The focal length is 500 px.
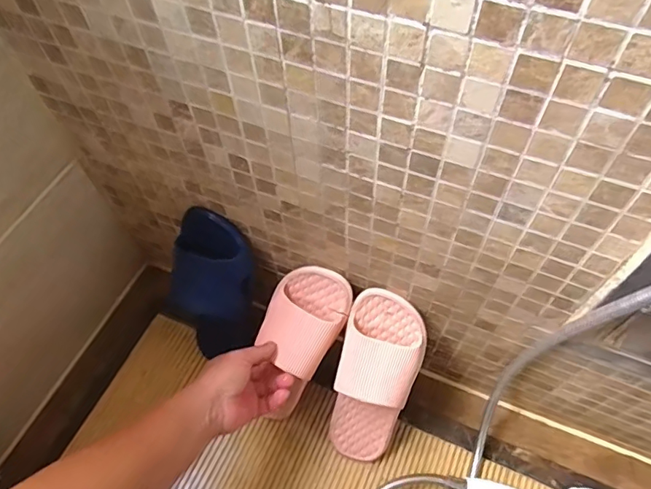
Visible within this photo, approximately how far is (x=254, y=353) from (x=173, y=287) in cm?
19.1

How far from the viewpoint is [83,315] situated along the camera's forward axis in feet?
2.757

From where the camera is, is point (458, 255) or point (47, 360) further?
point (47, 360)

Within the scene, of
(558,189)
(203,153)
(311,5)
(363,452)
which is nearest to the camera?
(311,5)

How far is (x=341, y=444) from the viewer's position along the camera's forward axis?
73.3 centimetres

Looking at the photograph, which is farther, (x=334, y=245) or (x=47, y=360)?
(x=47, y=360)

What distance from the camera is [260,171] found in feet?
1.771

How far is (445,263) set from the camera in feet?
1.758

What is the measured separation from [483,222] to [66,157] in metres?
0.556

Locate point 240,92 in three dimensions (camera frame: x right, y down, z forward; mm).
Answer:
(-76, -136, 451)

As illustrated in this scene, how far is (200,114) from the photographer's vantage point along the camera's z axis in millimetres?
507

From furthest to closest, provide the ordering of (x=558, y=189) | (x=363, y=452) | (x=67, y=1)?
1. (x=363, y=452)
2. (x=67, y=1)
3. (x=558, y=189)

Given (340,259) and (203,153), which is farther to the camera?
(340,259)

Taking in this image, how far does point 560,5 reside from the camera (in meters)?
0.278

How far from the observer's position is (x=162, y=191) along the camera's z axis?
0.685 meters

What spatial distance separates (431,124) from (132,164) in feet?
1.423

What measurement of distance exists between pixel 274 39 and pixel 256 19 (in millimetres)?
20

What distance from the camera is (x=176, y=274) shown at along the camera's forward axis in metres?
0.715

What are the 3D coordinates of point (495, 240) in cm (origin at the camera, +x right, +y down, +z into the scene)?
(15.9, -0.4, 46.9)

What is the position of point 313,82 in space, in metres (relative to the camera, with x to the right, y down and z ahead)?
(-0.009, -0.129, 0.402)

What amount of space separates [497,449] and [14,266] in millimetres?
730

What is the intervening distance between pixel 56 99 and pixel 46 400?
19.03 inches

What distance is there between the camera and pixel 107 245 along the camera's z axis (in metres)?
0.833
